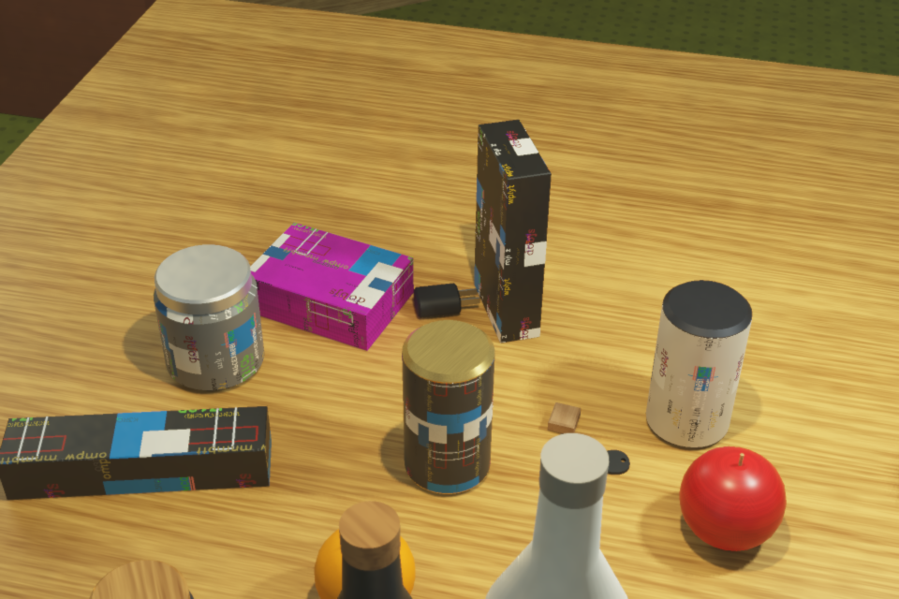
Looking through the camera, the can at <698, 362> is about 902 millimeters away.
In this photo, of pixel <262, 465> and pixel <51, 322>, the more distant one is pixel <51, 322>.
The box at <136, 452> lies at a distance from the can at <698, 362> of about 417 millimeters.
